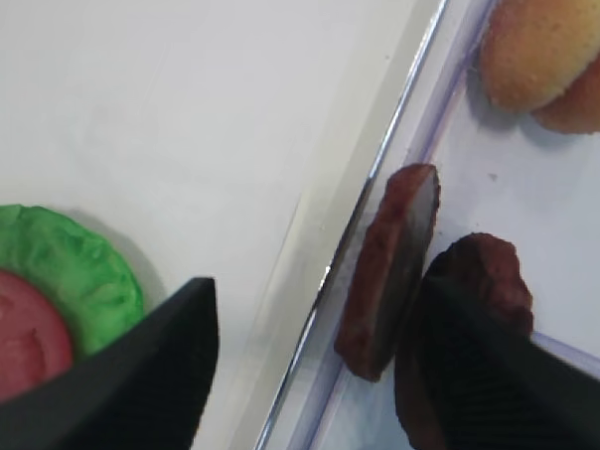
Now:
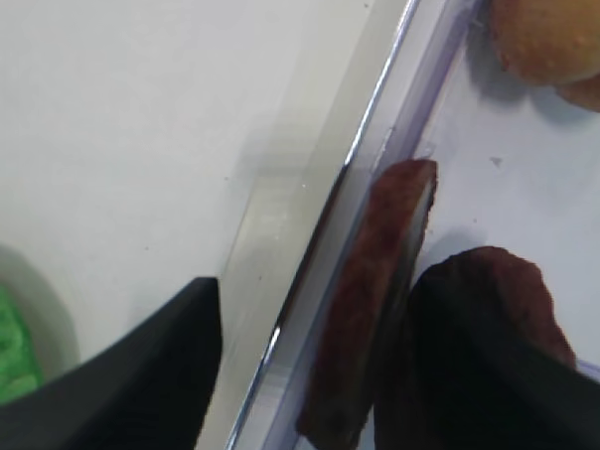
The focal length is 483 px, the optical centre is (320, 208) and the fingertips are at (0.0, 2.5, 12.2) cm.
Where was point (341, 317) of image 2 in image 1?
[365, 262]
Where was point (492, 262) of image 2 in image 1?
[478, 241]
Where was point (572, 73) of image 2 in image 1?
[533, 101]
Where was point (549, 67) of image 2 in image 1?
[516, 98]
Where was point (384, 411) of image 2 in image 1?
[402, 368]
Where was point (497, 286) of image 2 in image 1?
[481, 255]
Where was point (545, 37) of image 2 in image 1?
[511, 76]
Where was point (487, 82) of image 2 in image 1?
[483, 115]
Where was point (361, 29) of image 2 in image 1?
[383, 73]
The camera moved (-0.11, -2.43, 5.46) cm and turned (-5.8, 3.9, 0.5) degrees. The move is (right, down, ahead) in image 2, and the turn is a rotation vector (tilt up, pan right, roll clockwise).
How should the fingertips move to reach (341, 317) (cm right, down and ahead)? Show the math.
In image 1: (365, 262)
Lens distortion: small
With the camera's turn undone = (365, 262) rotated by (5.8, -3.9, -0.5) degrees = (332, 213)
Shift in y = 213 - 317 = -104 px
Pixels from centre = 213 - 208 = 5 px
Depth = (focal length × move down - pixels from centre × move ahead) / shift = (483 × (-2.43) - 5 × 5.46) / (-104) = (-1173.69 - 27.3) / (-104) = -1200.99 / (-104) = 11.5 cm
Right of the camera = (x - centre x) × depth / focal length = (341 - 320) × 11.5 / 483 = 0.5 cm
Down from the camera = (y - centre y) × depth / focal length = (317 - 208) × 11.5 / 483 = 2.6 cm
Offset = (right, down, depth) - fingertips = (0.5, 2.6, 11.5) - (0.0, 2.5, 12.2) = (0.5, 0.1, -0.7) cm
Between the fingers? yes
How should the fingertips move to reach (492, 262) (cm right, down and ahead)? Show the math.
In image 1: (478, 241)
Lens distortion: small
With the camera's turn undone = (478, 241) rotated by (5.8, -3.9, -0.5) degrees = (442, 191)
Shift in y = 191 - 262 = -71 px
Pixels from centre = 191 - 208 = -17 px
Depth = (focal length × move down - pixels from centre × move ahead) / shift = (483 × (-2.43) - (-17) × 5.46) / (-71) = (-1173.69 - (-92.82)) / (-71) = -1080.87 / (-71) = 15.2 cm
Right of the camera = (x - centre x) × depth / focal length = (492 - 320) × 15.2 / 483 = 5.4 cm
Down from the camera = (y - centre y) × depth / focal length = (262 - 208) × 15.2 / 483 = 1.7 cm
Offset = (right, down, depth) - fingertips = (5.4, 1.7, 15.2) - (0.0, 2.5, 12.2) = (5.4, -0.8, 3.0) cm
Between the fingers? no
